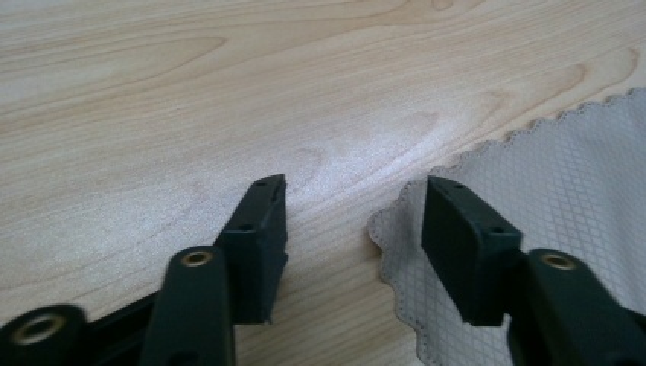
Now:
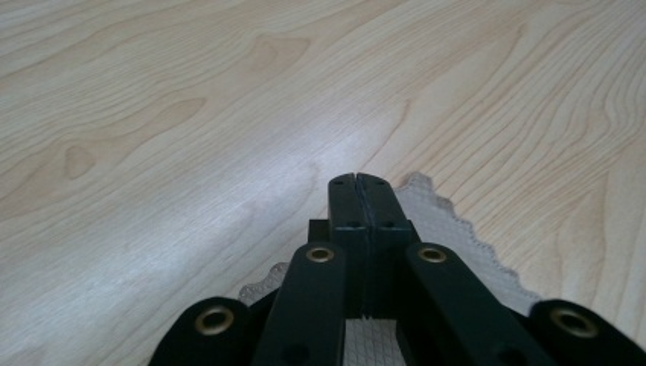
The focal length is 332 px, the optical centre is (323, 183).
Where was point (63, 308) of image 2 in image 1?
[444, 95]
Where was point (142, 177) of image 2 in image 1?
[490, 23]
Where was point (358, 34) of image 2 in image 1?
out of view
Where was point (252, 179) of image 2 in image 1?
[579, 47]
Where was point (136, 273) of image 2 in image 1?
[494, 88]
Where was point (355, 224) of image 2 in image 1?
on the gripper
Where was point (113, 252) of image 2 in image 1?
[475, 68]
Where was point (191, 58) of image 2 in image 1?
out of view
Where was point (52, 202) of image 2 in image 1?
[425, 21]
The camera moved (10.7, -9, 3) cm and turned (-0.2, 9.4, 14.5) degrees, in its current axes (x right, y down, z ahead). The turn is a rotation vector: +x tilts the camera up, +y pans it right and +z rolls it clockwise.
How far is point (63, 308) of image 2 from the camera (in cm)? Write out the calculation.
Match in image 1: (444, 95)
Lens distortion: small
With the camera's turn undone = (444, 95) rotated by (0.2, -9.4, -14.5) degrees = (361, 77)
Shift in x = 361 - 63 = 298 px
Pixels from centre = 361 - 323 = 38 px
Depth = (focal length · move right - pixels from centre · move ahead) / shift = (332 · 10.7 - 38 · 3) / 298 = (3552.4 - 114) / 298 = 3438.4 / 298 = 11.5 cm
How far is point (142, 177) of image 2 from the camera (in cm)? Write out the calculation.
Match in image 1: (490, 23)
Lens distortion: small
With the camera's turn undone = (490, 23) rotated by (0.2, -9.4, -14.5) degrees = (385, 2)
Shift in x = 385 - 142 = 243 px
Pixels from centre = 385 - 323 = 62 px
Depth = (focal length · move right - pixels from centre · move ahead) / shift = (332 · 10.7 - 62 · 3) / 243 = (3552.4 - 186) / 243 = 3366.4 / 243 = 13.9 cm
